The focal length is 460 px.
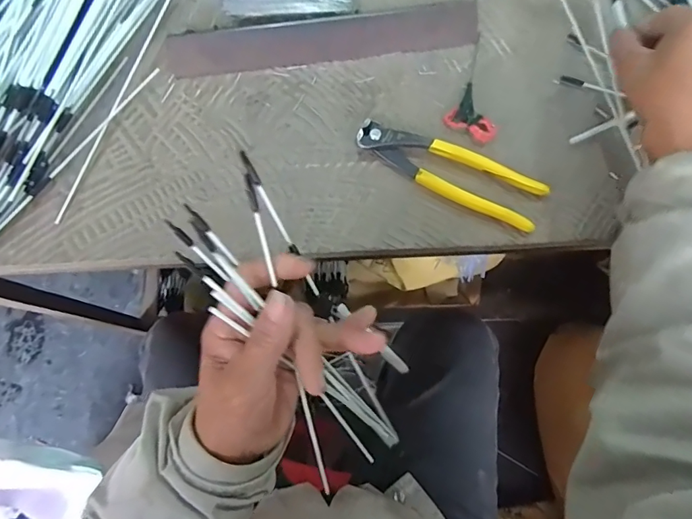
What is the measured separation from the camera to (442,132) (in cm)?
41.6

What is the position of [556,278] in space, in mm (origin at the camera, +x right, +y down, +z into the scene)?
(500, 46, 1101)

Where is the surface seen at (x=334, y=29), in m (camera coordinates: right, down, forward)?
(-0.011, -0.213, 0.430)

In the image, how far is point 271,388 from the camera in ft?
0.835

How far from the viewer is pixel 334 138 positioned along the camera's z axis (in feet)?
1.360

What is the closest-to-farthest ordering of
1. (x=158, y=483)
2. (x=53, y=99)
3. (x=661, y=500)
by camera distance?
(x=661, y=500) < (x=158, y=483) < (x=53, y=99)

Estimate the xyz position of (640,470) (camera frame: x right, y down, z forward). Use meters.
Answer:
(0.174, 0.125, 0.275)

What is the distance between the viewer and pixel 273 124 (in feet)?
1.376

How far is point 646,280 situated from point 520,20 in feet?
0.951

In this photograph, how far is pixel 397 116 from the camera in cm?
42.1

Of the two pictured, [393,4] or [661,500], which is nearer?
[661,500]

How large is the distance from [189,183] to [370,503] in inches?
13.74

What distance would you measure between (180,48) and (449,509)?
552 millimetres

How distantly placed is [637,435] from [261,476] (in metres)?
0.230

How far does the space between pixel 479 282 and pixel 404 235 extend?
0.840 meters

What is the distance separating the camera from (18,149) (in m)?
0.381

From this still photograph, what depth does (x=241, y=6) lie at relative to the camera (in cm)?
45.0

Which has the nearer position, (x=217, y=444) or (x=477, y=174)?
(x=217, y=444)

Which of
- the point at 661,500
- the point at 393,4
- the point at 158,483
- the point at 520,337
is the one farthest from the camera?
the point at 520,337

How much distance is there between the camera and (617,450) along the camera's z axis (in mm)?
284

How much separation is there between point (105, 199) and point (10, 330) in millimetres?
1105

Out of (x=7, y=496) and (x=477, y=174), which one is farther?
(x=7, y=496)

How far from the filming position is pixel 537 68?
17.21 inches
